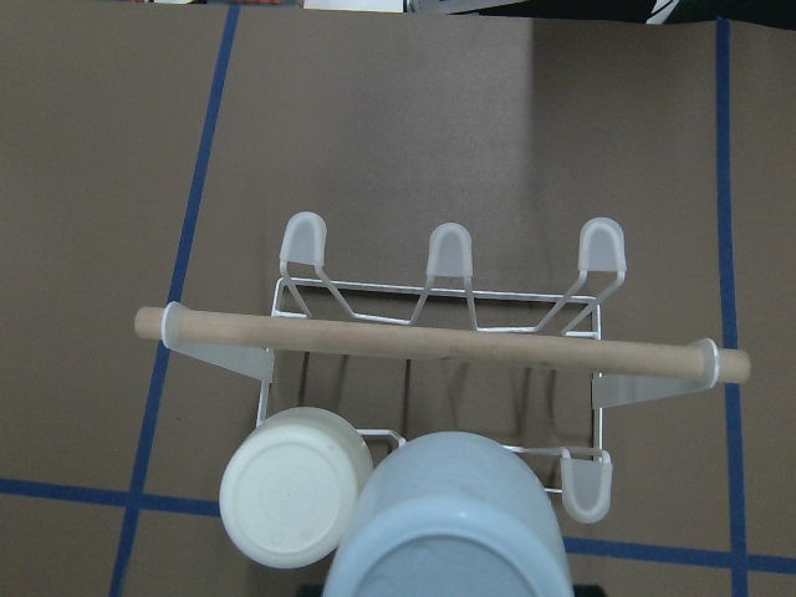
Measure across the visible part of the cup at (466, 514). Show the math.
Physical span: about 5.6 cm
Edges: (353, 514), (554, 514)
Apparent span = 554 - 353 = 201 px
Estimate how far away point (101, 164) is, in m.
0.457
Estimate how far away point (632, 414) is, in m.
0.390
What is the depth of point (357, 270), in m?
0.424
